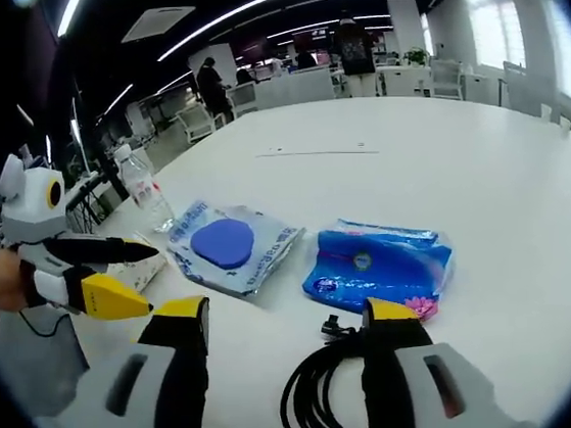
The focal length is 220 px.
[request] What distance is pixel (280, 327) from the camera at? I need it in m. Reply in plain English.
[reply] Roughly 0.182 m from the viewpoint.
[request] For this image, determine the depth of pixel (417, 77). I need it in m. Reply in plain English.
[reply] Approximately 2.023 m.
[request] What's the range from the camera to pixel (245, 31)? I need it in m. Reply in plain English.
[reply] Somewhere near 3.809 m.
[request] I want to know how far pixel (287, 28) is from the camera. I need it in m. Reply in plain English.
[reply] 3.637 m.
